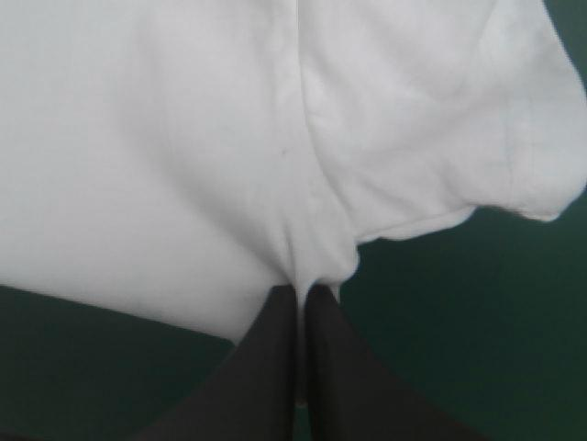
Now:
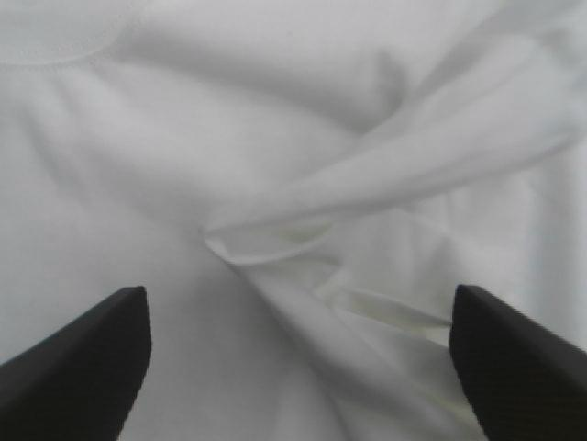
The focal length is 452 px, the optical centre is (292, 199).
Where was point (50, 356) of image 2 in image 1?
on the gripper
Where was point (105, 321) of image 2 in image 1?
on the gripper
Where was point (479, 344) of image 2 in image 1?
on the gripper
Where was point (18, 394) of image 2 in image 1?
on the gripper
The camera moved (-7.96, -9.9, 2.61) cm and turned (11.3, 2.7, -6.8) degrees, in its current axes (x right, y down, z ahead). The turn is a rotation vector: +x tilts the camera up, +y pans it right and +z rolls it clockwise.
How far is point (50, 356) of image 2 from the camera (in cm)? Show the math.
In image 1: it moves with the camera, so can't triangulate
Estimated depth ≈ 8.4 cm
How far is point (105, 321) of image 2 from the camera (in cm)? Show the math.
In image 1: it moves with the camera, so can't triangulate
Estimated depth ≈ 9.8 cm
